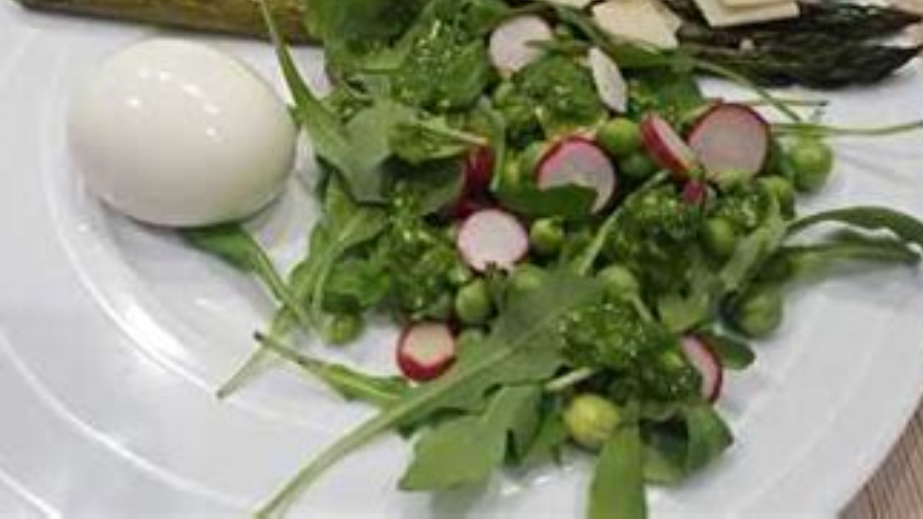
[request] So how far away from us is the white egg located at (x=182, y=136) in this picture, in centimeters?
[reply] Close to 44.9 cm.
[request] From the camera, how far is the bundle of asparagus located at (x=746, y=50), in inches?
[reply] The bundle of asparagus located at (x=746, y=50) sits about 19.8 in away.
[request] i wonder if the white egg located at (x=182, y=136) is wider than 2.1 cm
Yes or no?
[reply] Yes
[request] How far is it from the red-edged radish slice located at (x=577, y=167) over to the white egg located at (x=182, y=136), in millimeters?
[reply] approx 90 mm
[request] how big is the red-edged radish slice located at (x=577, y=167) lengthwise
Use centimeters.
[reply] Around 1.7 cm, longest side.
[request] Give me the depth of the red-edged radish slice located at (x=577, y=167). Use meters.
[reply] 0.455 m.
